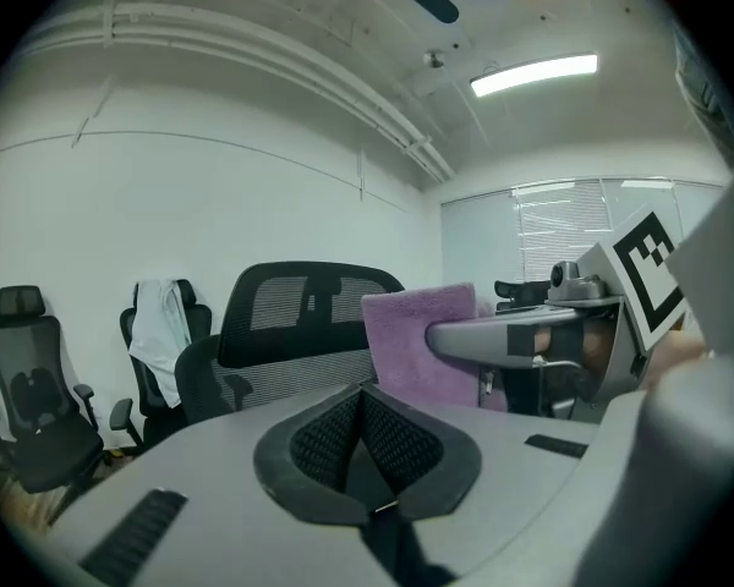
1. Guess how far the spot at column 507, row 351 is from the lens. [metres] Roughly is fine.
0.1
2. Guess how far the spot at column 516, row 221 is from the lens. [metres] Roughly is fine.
1.8
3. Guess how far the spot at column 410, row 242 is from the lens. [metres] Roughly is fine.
2.4
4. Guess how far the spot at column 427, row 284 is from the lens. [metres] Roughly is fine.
2.6
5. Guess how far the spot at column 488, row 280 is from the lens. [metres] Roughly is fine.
2.1
